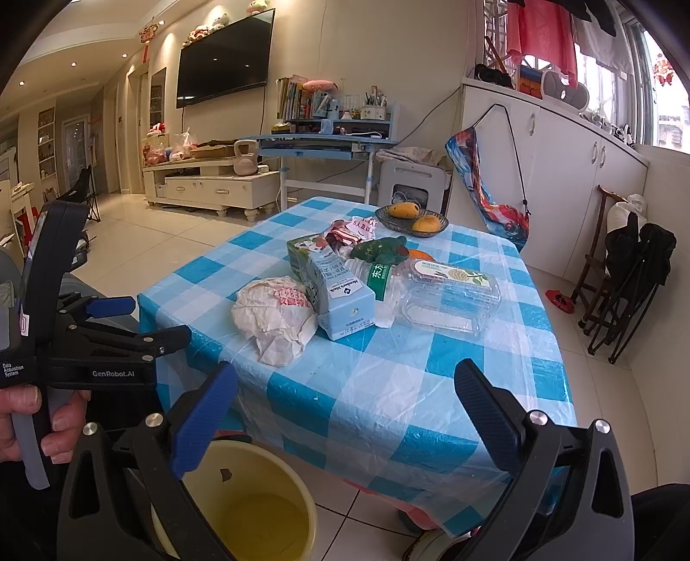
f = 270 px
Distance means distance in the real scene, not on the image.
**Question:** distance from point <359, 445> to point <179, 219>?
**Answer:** 2172 millimeters

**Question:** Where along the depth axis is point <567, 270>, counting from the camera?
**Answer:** 1118 millimeters

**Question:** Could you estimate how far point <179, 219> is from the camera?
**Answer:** 1762 millimeters

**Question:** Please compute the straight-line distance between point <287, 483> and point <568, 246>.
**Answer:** 1602 millimeters

